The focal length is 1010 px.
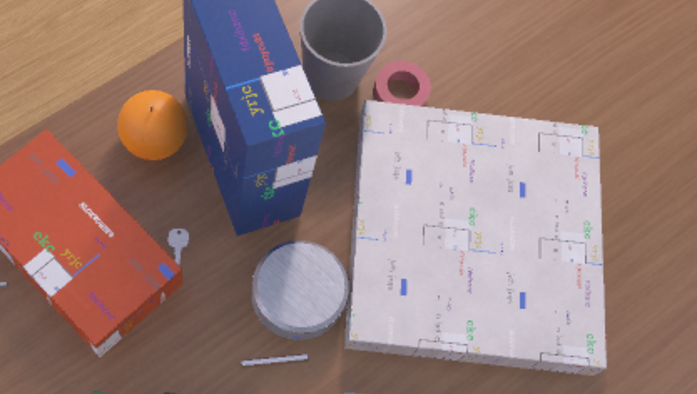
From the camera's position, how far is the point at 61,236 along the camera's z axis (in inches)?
33.80

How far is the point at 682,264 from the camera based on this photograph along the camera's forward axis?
983 millimetres

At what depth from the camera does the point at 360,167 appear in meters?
0.942

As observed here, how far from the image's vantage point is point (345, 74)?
0.929 m

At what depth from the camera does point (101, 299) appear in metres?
0.843

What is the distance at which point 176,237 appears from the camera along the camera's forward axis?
91.9 centimetres

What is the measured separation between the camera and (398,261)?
0.909 metres

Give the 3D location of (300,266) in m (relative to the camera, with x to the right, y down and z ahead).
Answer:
(-0.043, 0.061, 0.892)

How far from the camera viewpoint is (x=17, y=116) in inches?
69.88

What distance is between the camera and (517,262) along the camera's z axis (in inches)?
36.41

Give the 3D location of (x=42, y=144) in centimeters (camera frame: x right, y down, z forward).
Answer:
(-27.4, -4.7, 88.7)

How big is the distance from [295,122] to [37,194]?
26.4 cm

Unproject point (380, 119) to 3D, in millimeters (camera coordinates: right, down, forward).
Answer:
(30, -74, 960)

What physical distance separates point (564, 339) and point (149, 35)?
119.8cm

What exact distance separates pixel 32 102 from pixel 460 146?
1.076 m
